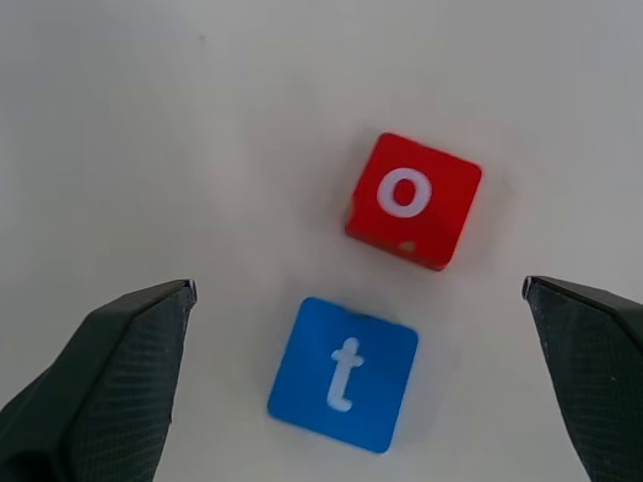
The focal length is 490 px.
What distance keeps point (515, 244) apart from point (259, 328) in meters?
0.07

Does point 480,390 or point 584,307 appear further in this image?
point 480,390

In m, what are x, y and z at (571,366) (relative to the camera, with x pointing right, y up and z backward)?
(0.045, -0.022, -0.084)

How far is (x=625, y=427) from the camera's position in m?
0.07

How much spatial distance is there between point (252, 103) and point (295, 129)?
17 mm

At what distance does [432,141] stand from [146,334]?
0.320ft

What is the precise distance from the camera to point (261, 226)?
0.458 feet

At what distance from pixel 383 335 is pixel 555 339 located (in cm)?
4.4

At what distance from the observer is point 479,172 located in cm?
13.6

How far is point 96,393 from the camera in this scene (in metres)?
0.06

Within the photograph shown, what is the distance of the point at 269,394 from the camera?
0.393ft

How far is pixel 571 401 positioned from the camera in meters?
0.08

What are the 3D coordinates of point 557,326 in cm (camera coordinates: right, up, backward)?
(4.5, -1.6, -9.0)

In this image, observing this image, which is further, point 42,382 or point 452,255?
point 452,255

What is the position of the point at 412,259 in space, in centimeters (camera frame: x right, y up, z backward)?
(2.5, -0.5, -13.1)

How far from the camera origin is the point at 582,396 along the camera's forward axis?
0.08 metres

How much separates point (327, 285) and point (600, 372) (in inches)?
2.83

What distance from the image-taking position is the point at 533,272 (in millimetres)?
128

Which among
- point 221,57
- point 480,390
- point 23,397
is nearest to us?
point 23,397

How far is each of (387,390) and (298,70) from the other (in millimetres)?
101

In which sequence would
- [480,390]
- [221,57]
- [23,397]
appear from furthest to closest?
[221,57]
[480,390]
[23,397]

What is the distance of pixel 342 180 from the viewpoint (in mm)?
141

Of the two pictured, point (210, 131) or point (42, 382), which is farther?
point (210, 131)
